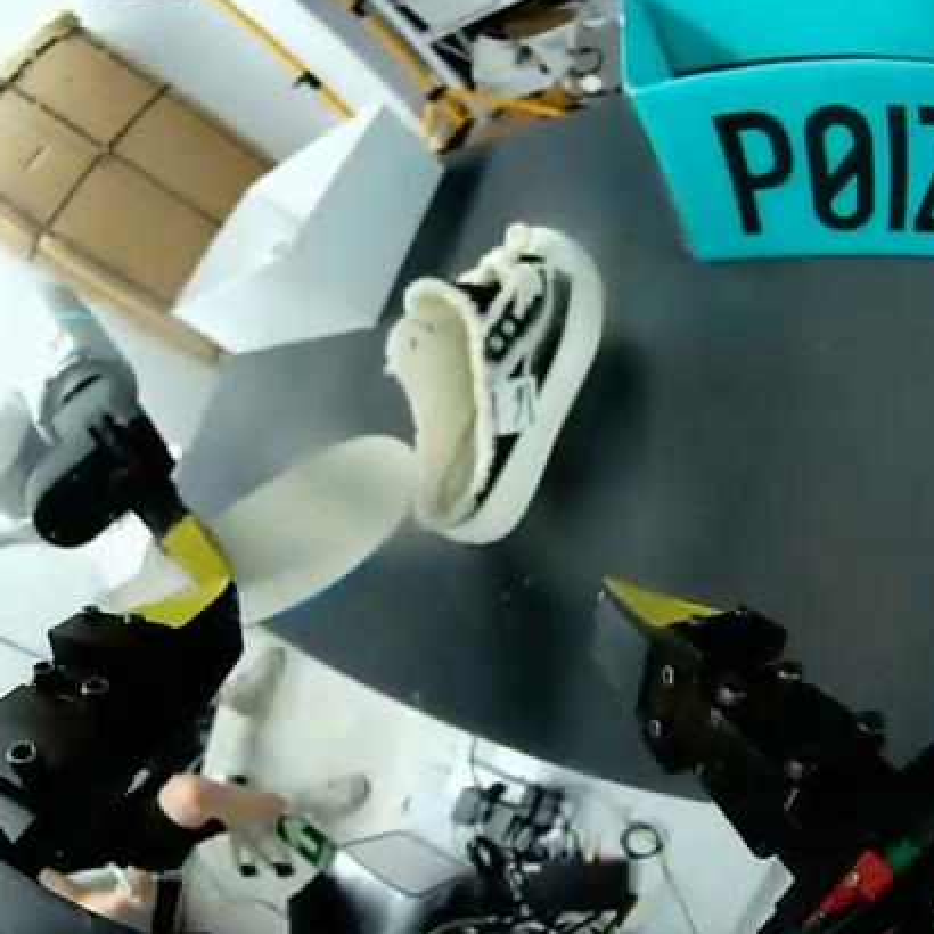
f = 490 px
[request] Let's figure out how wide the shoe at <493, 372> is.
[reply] 14.2 cm
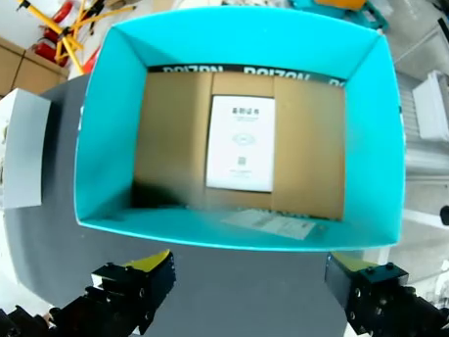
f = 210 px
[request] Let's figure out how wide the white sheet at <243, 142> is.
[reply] 11.1 cm
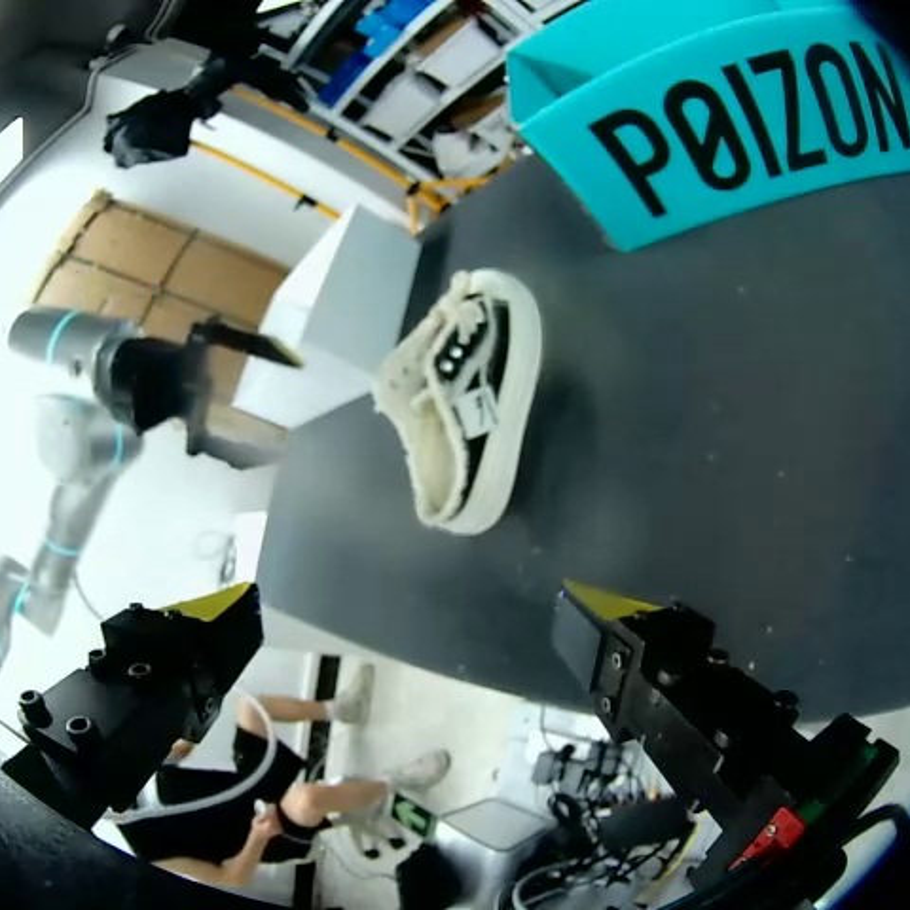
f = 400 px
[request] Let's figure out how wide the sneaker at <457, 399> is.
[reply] 14.0 cm
